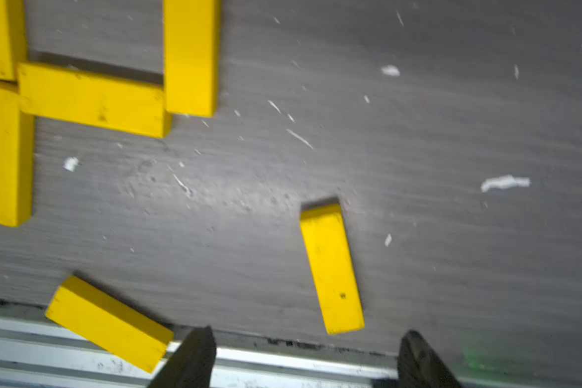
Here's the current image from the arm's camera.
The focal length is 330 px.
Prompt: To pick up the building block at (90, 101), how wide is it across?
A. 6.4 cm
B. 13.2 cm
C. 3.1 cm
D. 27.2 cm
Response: C

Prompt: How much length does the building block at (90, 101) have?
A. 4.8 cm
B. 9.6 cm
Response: B

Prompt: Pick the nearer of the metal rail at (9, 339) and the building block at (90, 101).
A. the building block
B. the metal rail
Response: A

